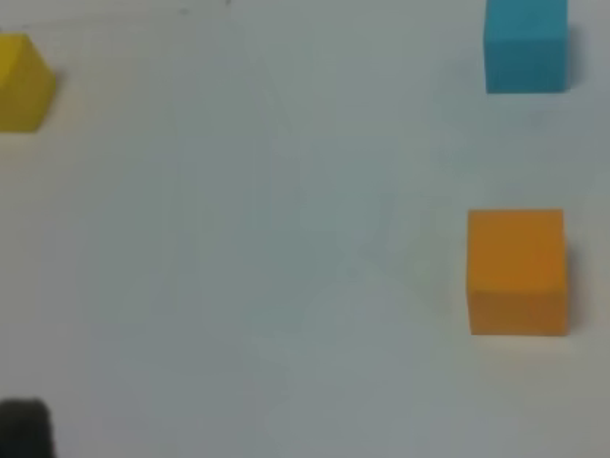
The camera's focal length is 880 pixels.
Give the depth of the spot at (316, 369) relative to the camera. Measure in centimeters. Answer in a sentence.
Seen from the camera, the spot at (316, 369) lies at a depth of 39 cm.
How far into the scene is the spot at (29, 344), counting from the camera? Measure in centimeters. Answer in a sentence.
From the viewpoint of this photo, the spot at (29, 344) is 43 cm away.
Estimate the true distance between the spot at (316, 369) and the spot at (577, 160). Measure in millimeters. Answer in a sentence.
In the real scene, the spot at (316, 369) and the spot at (577, 160) are separated by 165 mm, point to point.
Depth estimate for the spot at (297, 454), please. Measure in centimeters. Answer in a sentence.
The camera sees the spot at (297, 454) at a depth of 37 cm.
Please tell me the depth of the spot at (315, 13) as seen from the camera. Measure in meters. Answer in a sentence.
The spot at (315, 13) has a depth from the camera of 0.53 m.
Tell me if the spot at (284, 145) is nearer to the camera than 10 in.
no
